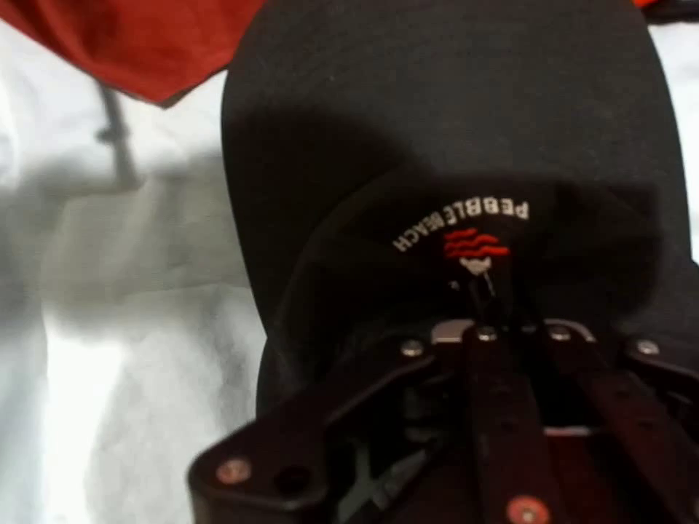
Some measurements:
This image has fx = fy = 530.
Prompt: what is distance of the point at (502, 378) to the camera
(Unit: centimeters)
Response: 10.1 cm or so.

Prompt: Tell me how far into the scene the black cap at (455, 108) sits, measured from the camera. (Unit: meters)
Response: Depth: 0.135 m.

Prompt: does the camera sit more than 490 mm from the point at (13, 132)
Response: No

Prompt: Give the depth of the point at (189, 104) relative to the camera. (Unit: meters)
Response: I'd estimate 0.247 m.

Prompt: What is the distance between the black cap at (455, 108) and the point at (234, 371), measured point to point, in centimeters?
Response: Roughly 17.2 cm in a straight line.

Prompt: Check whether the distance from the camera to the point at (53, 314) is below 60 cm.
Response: Yes

